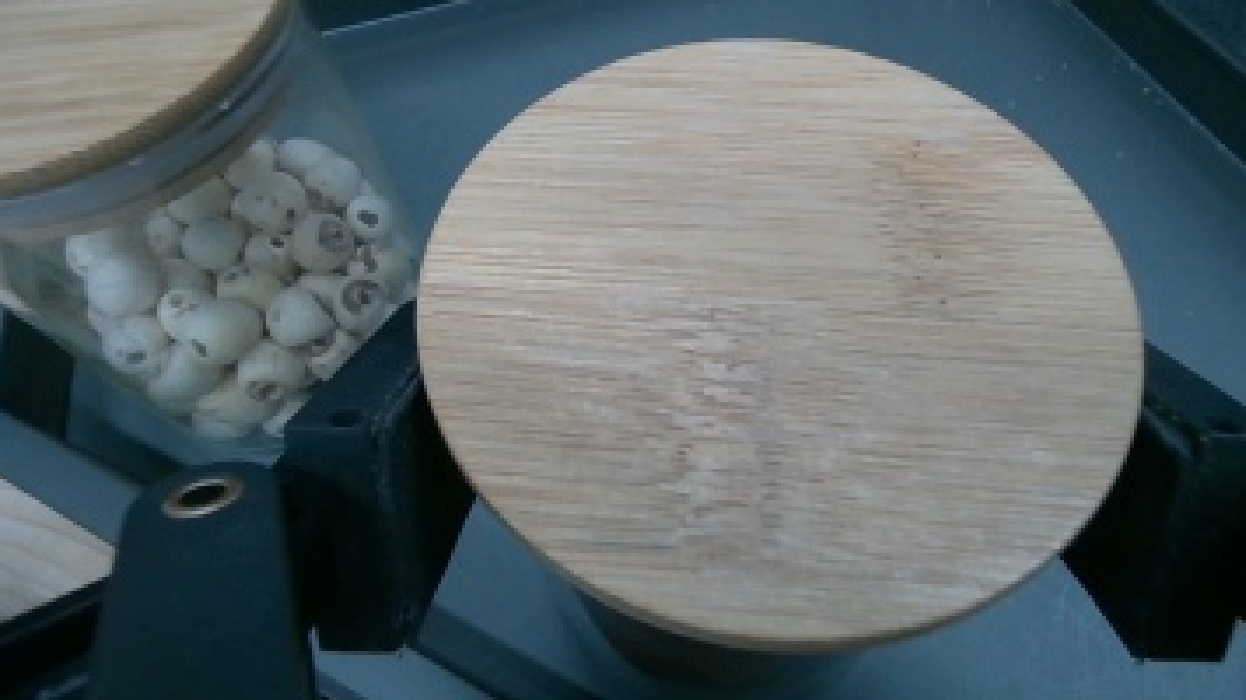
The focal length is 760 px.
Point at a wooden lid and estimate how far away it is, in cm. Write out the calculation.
Position in the image: (782, 334)
Edge pixels: (418, 344), (1142, 344)
Size in pixels = 1142 - 418 = 724 px
Actual size: about 6.2 cm
Distance from the camera = focal length * actual size / size in pixels = 760 * 6.2 / 724 = 6.5 cm
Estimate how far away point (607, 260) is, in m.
0.069
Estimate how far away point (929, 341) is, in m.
0.065
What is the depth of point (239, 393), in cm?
13.4
